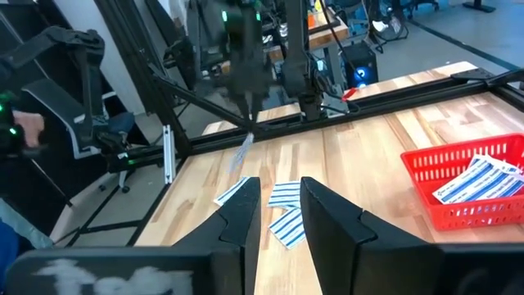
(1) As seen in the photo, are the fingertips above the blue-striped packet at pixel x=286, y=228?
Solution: Yes.
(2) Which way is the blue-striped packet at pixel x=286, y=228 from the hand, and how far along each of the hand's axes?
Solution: Right by 33 millimeters, down by 215 millimeters and forward by 254 millimeters.
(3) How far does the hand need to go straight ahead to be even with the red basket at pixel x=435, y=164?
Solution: Approximately 261 millimeters.
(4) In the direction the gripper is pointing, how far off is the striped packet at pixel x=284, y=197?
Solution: Approximately 326 millimeters.
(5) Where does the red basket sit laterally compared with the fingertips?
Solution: Right by 250 millimeters.
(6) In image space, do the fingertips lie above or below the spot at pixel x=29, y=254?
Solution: Above.
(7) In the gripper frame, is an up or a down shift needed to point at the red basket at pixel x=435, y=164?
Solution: Down.
